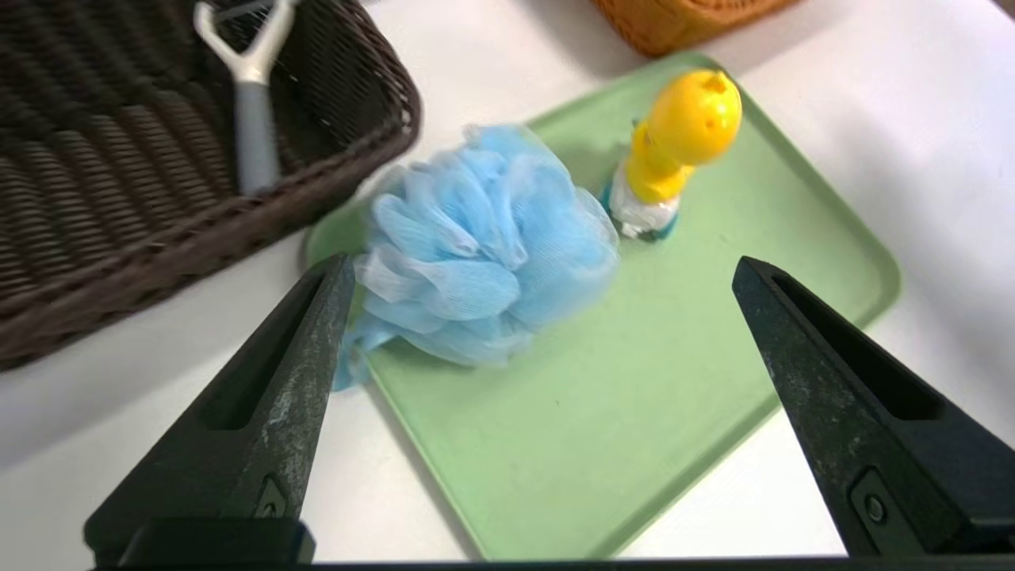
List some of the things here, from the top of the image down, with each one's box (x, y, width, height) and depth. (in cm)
- dark brown wicker basket: [0, 0, 420, 369], 30.8 cm
- gray handled peeler: [194, 0, 104, 196], 29.8 cm
- green tray: [370, 53, 530, 507], 31.1 cm
- yellow duck figurine: [603, 70, 139, 170], 28.1 cm
- blue mesh bath sponge: [335, 125, 284, 264], 23.2 cm

